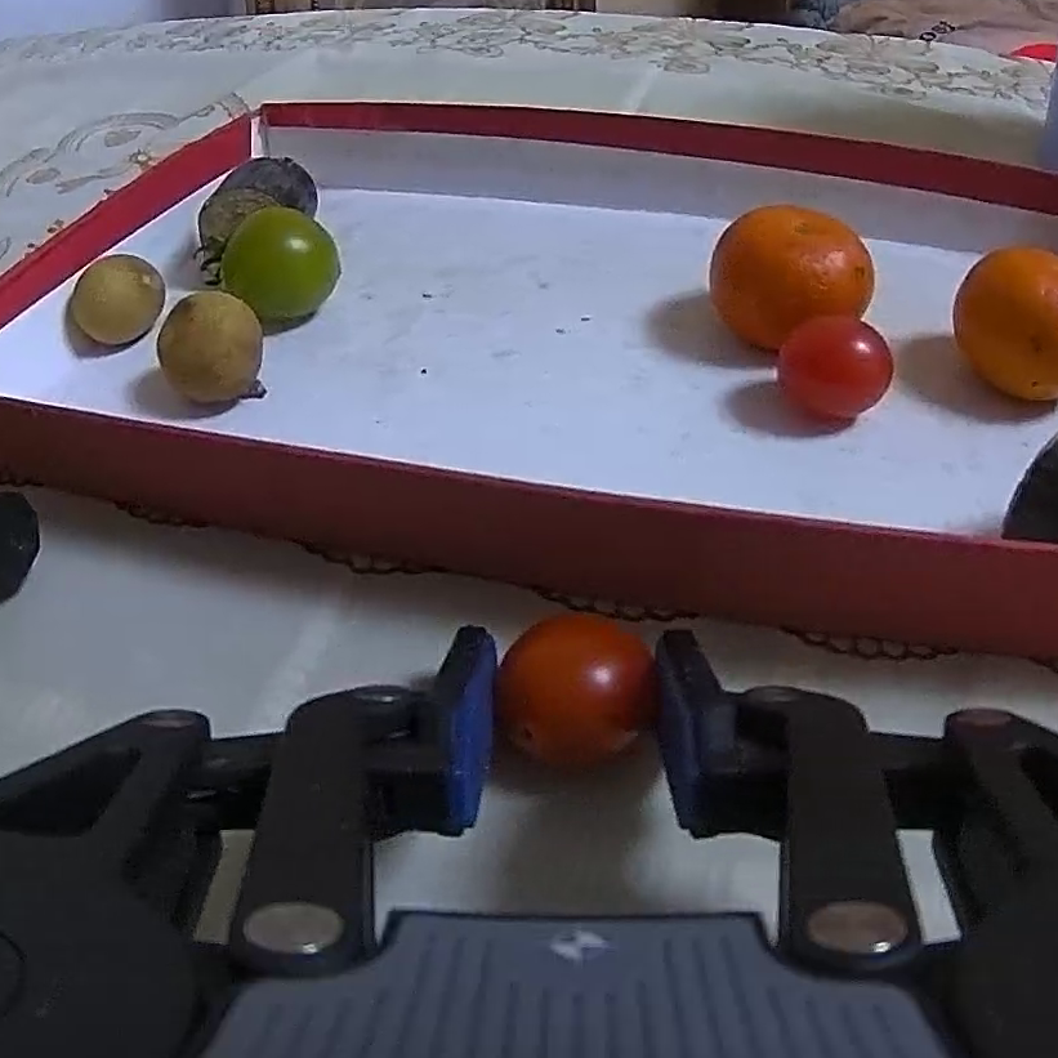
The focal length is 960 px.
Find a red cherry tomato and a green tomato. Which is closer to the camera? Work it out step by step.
Red cherry tomato: pixel (834, 366), depth: about 22.3 cm
Green tomato: pixel (282, 267), depth: about 26.2 cm
Depths: 22.3 < 26.2
Closer: red cherry tomato
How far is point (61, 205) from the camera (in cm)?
37.3
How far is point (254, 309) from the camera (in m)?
0.265
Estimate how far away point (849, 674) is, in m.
0.172
